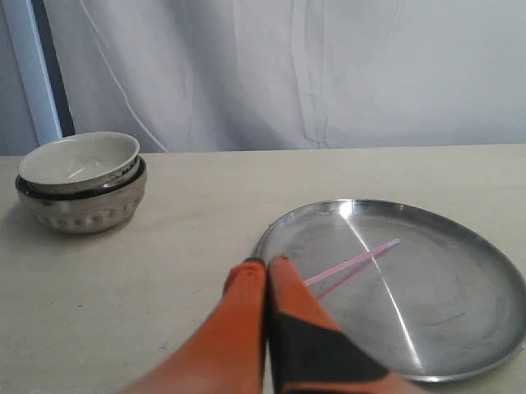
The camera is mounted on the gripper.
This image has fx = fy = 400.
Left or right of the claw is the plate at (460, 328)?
right

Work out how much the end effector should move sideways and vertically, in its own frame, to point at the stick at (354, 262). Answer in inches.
right 3.9 in / down 6.5 in

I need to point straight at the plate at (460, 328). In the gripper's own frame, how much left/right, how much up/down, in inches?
right 6.7 in / down 6.9 in

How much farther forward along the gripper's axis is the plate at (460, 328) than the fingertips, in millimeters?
187 mm

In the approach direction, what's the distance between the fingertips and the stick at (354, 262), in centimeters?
27.6 cm

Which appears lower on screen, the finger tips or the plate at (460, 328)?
the plate at (460, 328)

